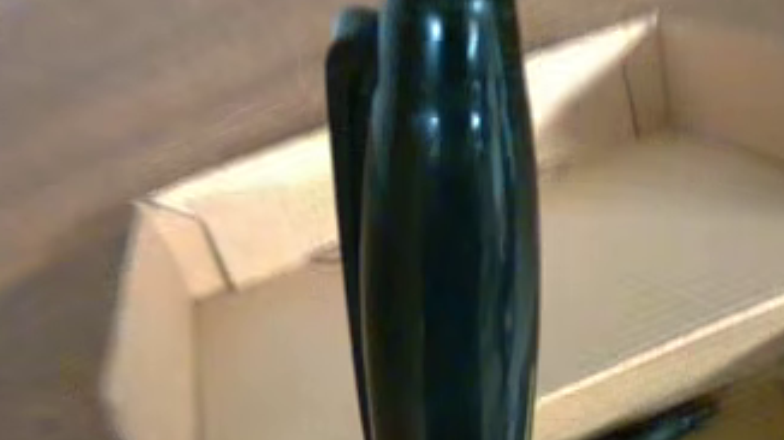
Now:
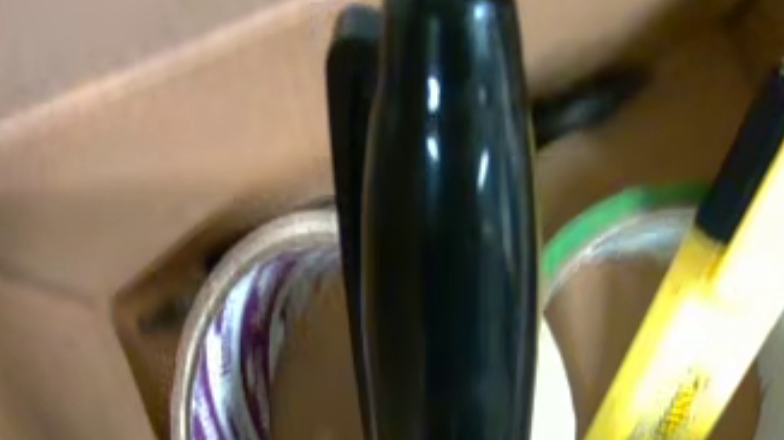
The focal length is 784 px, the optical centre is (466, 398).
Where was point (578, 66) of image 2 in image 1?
[663, 403]
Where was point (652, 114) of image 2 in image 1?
[720, 432]
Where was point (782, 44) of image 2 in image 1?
out of view
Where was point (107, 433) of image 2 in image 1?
out of view
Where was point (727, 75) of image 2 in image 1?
[778, 403]
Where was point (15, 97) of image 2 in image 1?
out of view
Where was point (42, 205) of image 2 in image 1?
out of view
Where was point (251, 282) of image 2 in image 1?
out of view
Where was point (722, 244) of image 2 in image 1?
out of view
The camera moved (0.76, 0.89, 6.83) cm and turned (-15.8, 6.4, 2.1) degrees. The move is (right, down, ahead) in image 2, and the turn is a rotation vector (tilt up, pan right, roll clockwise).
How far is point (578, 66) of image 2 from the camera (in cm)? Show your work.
In image 1: (663, 403)
Lens distortion: small
Corrected for the turn = (663, 403) rotated by (15.8, -6.4, -2.1) degrees = (573, 178)
Shift in y = 178 − 66 = 112 px
Pixels from centre = 178 − 398 = -220 px
Depth = (focal length × move down − pixels from centre × move ahead) ÷ shift = (784 × 0.89 − (-220) × 6.83) ÷ 112 = (697.76 − (-1502.6)) ÷ 112 = 2200.36 ÷ 112 = 19.6 cm
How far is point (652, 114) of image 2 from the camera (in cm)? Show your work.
In image 1: (720, 432)
Lens distortion: small
Corrected for the turn = (720, 432) rotated by (15.8, -6.4, -2.1) degrees = (628, 207)
Shift in y = 207 − 114 = 93 px
Pixels from centre = 207 − 398 = -191 px
Depth = (focal length × move down − pixels from centre × move ahead) ÷ shift = (784 × 0.89 − (-191) × 6.83) ÷ 93 = (697.76 − (-1304.53)) ÷ 93 = 2002.29 ÷ 93 = 21.5 cm
